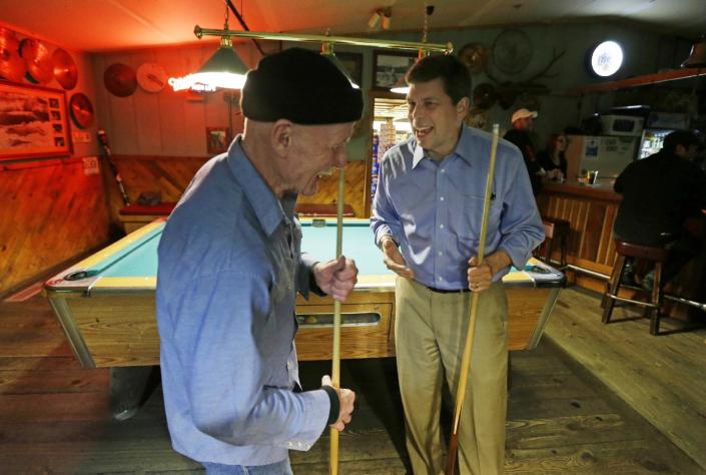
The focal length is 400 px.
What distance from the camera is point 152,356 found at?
1.96 metres

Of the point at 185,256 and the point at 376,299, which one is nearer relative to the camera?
the point at 185,256

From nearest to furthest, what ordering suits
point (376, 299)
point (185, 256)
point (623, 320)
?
1. point (185, 256)
2. point (376, 299)
3. point (623, 320)

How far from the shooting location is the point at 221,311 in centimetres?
71

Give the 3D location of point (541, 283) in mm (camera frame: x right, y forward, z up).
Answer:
(958, 2012, -232)

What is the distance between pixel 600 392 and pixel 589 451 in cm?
66

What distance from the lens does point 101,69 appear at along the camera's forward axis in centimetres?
561

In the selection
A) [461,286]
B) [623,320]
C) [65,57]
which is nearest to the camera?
[461,286]

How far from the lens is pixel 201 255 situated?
0.73 m

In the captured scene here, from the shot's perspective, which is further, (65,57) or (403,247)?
(65,57)

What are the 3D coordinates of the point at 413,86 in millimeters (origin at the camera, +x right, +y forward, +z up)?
(238, 1564, 597)

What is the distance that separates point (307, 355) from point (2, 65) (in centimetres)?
430

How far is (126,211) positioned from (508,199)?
17.4 ft

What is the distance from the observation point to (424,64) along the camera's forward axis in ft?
5.02

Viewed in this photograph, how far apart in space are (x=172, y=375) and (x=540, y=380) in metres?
2.70

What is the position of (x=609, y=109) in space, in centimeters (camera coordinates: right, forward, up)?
(441, 680, 220)

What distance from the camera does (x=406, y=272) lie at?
5.38 feet

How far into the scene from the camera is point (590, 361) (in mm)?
3094

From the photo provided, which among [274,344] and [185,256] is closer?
[185,256]

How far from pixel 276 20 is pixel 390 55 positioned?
194cm

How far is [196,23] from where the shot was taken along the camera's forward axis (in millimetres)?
4406

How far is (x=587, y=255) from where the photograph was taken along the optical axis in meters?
4.65

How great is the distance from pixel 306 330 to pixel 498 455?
3.38ft
